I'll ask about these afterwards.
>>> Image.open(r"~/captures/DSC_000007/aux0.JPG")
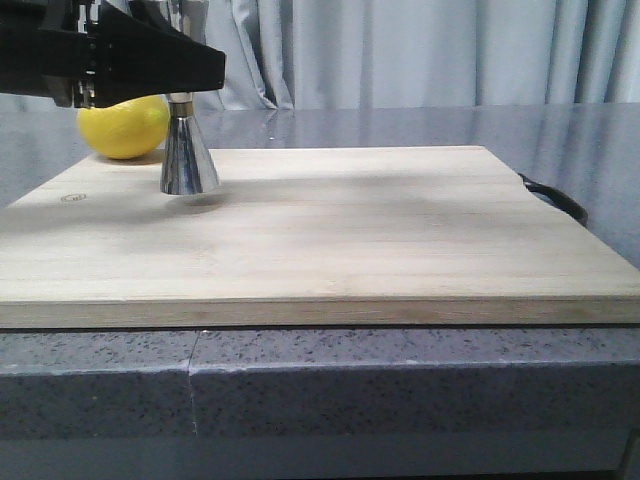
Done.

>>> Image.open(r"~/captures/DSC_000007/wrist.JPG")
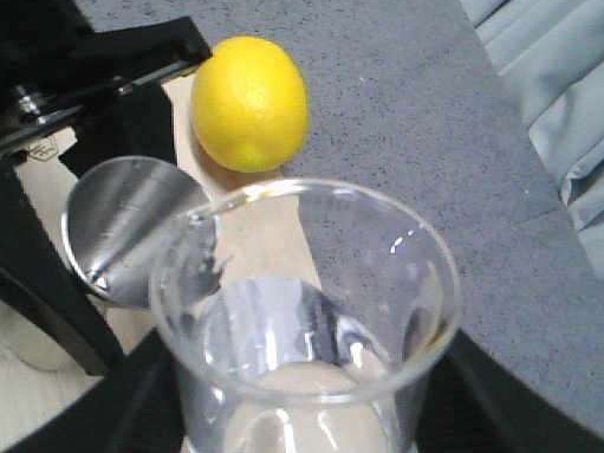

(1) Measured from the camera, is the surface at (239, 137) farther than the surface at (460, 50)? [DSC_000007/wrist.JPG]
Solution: No.
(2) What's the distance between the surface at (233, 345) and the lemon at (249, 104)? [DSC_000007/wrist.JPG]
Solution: Between the surface at (233, 345) and the lemon at (249, 104), the distance is 19.5 centimeters.
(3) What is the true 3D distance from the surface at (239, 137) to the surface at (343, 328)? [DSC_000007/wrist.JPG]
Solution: Measured in 3D, the distance from the surface at (239, 137) to the surface at (343, 328) is 18.6 centimeters.
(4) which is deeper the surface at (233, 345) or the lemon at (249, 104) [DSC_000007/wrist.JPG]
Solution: Between the surface at (233, 345) and the lemon at (249, 104), the one lying at greater depth is the lemon at (249, 104).
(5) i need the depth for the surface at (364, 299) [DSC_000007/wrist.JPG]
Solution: Looking through the camera, the surface at (364, 299) is about 11.6 centimeters away.
